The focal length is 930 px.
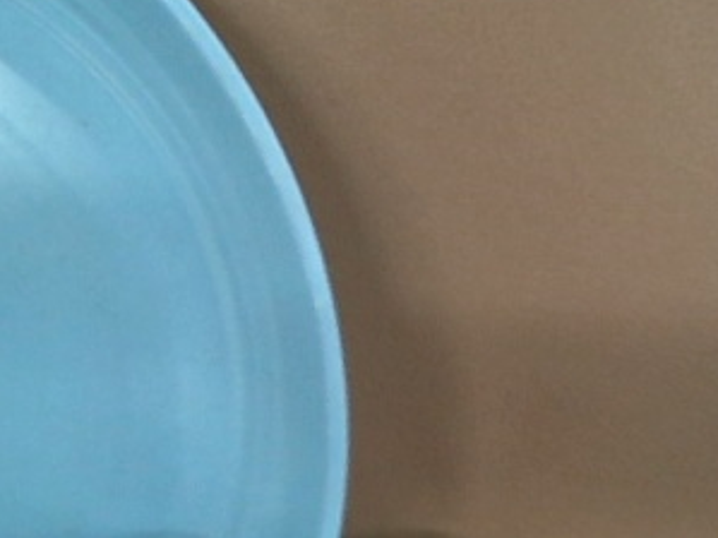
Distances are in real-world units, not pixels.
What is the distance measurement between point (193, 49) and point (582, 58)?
0.065 metres

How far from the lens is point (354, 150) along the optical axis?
16.1 cm

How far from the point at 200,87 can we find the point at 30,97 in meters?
0.031

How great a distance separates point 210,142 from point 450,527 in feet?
0.263

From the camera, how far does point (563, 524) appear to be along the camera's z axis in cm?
16.7

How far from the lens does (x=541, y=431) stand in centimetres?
16.5

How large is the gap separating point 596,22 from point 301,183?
5.8cm

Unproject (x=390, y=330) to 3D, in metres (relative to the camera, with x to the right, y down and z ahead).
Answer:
(0.006, 0.011, 0.165)

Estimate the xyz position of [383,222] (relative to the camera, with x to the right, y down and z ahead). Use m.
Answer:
(0.004, -0.008, 0.163)

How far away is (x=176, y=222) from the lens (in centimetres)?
15.8

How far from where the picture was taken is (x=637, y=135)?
15.8 centimetres

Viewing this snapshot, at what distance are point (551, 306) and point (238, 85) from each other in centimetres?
6.5

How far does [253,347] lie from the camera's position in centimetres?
15.7

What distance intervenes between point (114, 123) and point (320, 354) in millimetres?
52

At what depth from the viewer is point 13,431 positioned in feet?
0.545

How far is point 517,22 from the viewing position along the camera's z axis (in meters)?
0.157

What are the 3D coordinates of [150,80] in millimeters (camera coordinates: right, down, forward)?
(-34, -31, 154)

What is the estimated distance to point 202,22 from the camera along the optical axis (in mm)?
147
